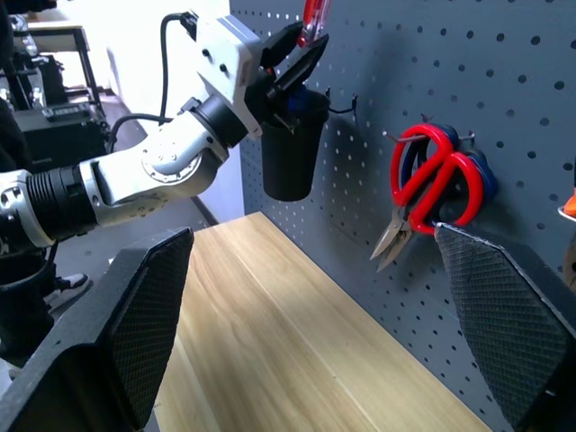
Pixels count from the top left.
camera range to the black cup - 371 millimeters
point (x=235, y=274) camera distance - 559 millimeters
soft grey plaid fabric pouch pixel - No soft grey plaid fabric pouch in view
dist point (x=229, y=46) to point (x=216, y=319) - 356 millimeters
